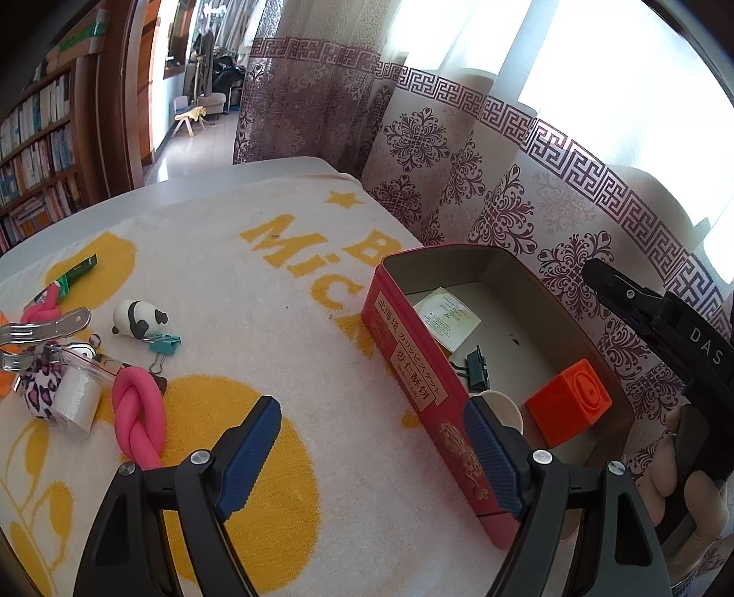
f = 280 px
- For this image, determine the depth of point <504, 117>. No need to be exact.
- 29 centimetres
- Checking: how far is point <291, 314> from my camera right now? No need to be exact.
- 24 centimetres
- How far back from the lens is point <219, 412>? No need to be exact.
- 17 centimetres
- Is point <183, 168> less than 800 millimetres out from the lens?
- no
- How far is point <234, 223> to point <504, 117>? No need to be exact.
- 39 centimetres
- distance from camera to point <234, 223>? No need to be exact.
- 30 centimetres
